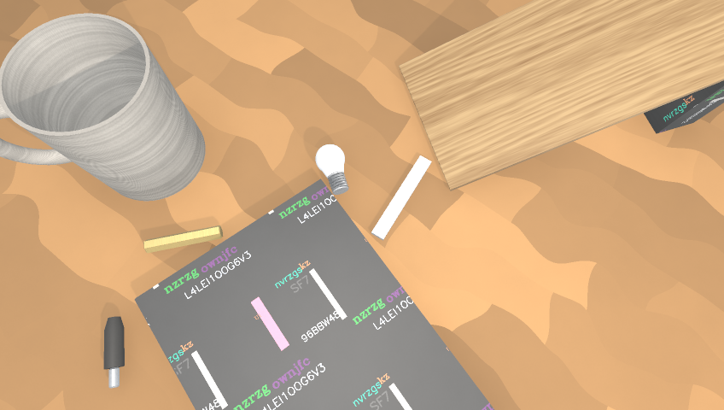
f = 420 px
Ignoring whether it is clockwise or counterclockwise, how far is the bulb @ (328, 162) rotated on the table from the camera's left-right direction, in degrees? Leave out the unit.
72
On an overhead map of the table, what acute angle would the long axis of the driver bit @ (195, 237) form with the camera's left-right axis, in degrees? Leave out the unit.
13
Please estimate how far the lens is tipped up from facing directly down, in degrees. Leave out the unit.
20
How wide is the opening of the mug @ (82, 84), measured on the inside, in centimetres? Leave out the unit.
7
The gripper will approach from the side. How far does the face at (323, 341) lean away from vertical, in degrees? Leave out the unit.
90
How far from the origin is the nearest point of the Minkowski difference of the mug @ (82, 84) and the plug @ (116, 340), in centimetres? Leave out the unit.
8
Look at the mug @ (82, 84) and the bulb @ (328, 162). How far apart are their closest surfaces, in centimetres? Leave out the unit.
8
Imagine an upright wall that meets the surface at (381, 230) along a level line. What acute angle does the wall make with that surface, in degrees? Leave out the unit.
89
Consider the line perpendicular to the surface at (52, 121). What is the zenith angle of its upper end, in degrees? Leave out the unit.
90
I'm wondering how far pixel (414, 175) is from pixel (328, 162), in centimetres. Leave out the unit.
6
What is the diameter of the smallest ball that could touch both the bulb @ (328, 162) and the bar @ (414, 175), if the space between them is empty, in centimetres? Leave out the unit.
3
